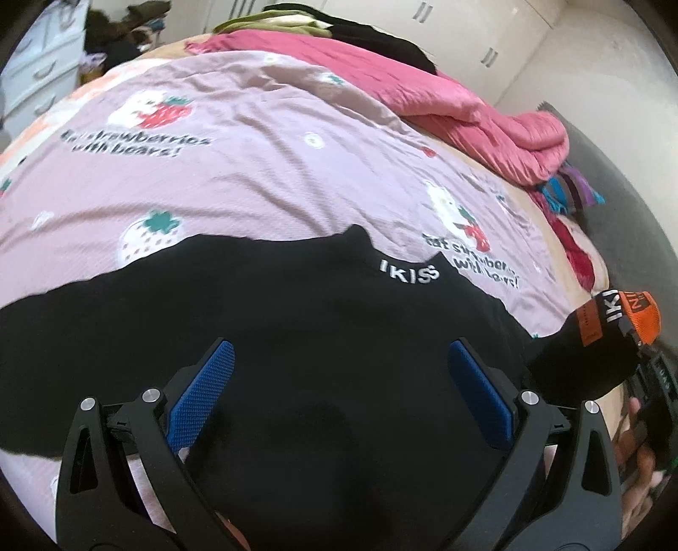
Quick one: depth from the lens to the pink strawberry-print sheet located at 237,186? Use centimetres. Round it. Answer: 26
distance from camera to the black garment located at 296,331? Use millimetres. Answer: 198
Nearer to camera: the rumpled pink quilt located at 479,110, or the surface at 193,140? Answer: surface at 193,140
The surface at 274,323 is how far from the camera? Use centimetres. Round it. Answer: 19
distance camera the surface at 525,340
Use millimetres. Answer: 329
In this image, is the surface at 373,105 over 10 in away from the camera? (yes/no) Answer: Yes
